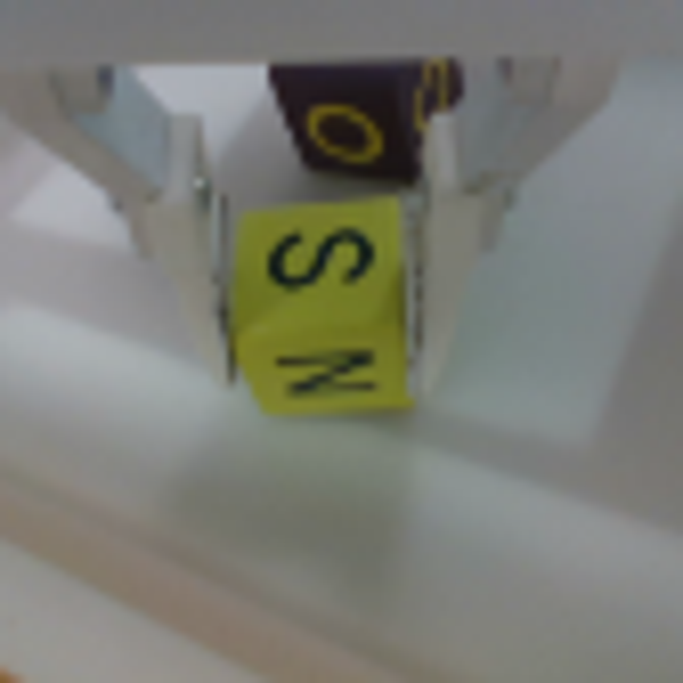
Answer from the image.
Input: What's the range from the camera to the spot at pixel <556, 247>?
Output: It's about 187 millimeters away.
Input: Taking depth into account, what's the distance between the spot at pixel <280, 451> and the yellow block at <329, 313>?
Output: That's roughly 33 millimeters.
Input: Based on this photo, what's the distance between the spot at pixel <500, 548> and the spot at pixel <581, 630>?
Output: About 19 millimeters.
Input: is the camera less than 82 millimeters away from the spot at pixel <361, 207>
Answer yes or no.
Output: no
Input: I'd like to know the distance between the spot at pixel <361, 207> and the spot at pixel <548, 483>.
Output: About 63 millimeters, straight-line.
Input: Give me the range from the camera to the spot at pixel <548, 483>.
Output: Approximately 158 millimeters.
